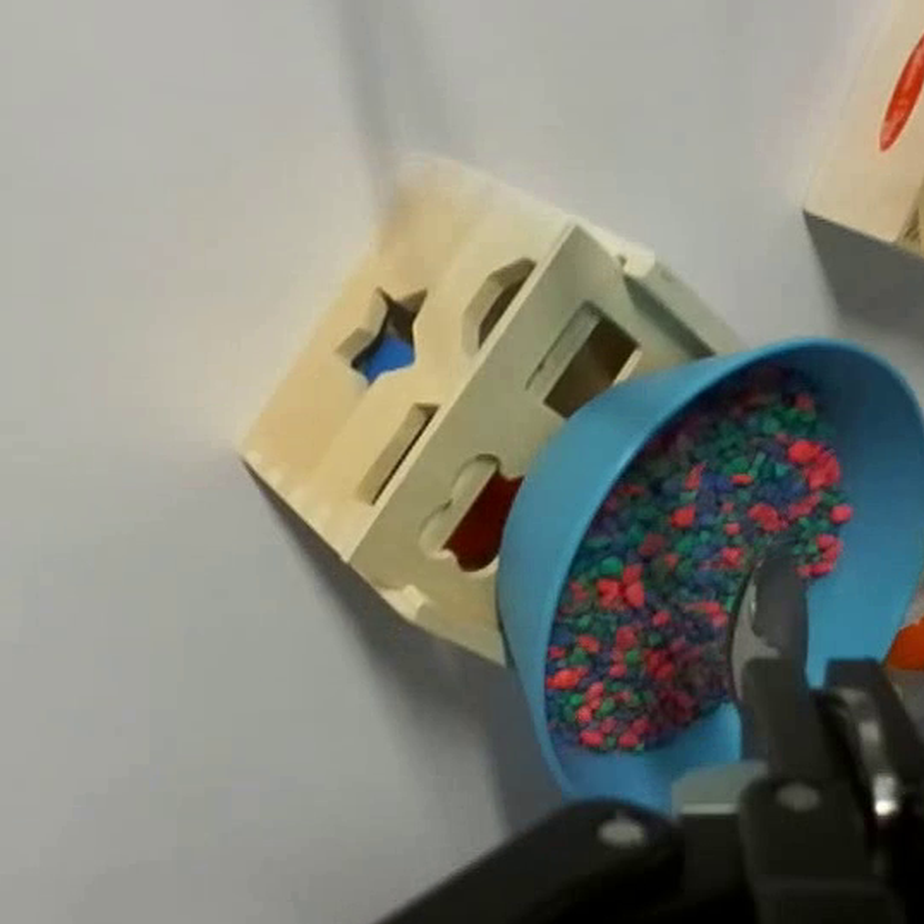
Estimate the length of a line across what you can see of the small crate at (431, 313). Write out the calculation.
Real size: about 12.8 cm
Edge pixels: (347, 560), (596, 228)
Size in pixels = sqrt((596 - 347)^2 + (560 - 228)^2) = 415 px
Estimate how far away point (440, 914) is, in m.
0.11
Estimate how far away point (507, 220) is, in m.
0.44
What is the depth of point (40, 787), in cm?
50.6
